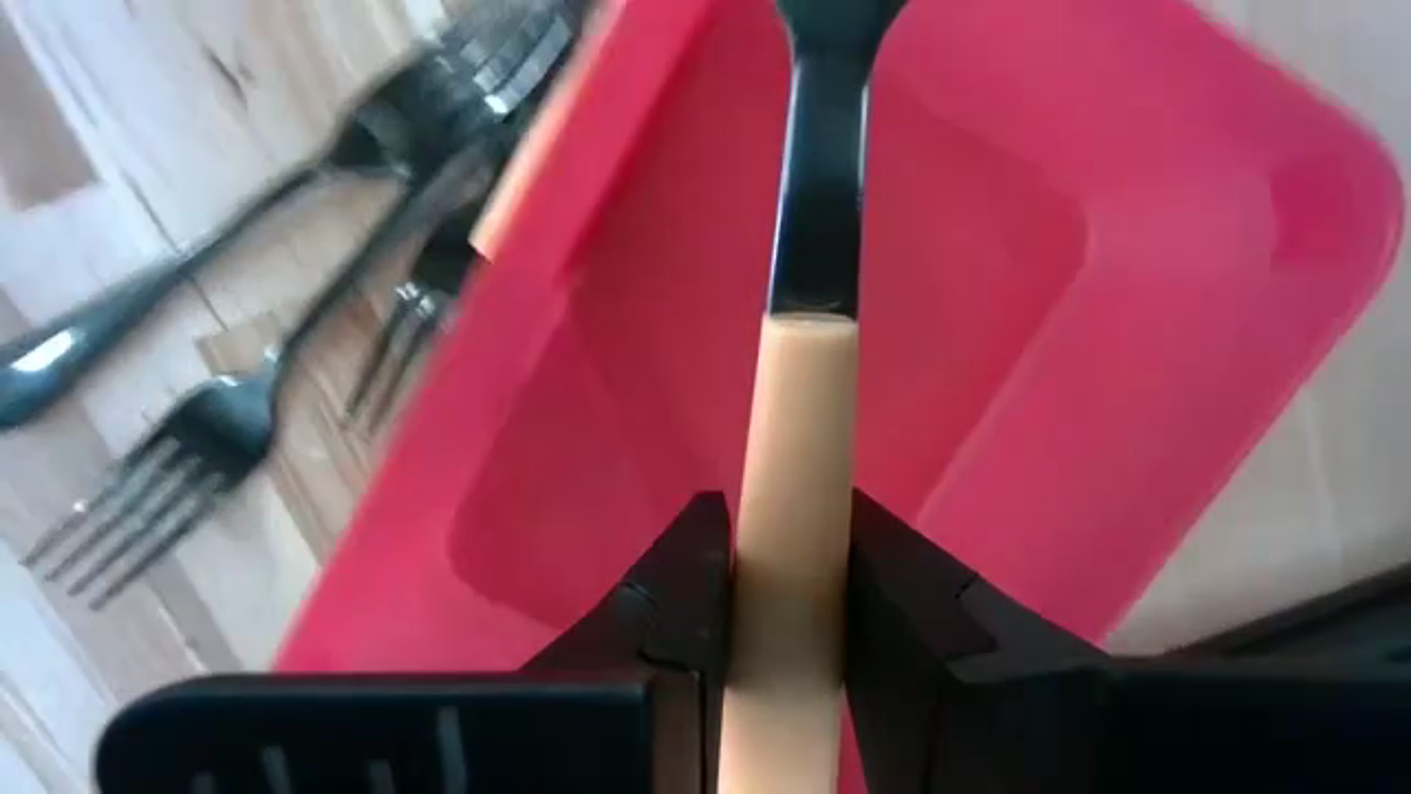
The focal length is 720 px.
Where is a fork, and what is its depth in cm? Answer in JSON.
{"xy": [448, 261], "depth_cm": 17.2}
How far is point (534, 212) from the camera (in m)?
0.168
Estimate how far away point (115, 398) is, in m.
0.174
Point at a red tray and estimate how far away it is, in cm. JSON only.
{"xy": [1134, 208], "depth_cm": 17.8}
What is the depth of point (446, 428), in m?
0.180
